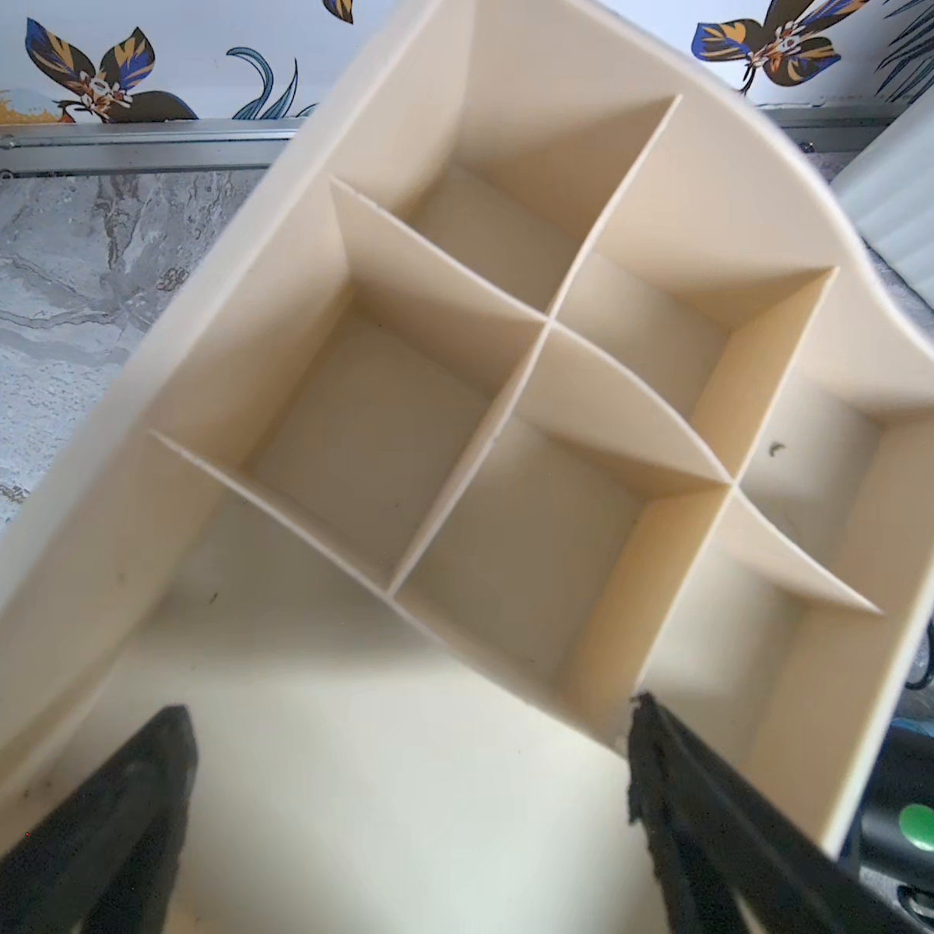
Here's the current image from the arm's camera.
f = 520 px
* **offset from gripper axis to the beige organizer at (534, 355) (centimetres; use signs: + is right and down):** 2.4, -5.5
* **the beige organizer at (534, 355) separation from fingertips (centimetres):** 7.2
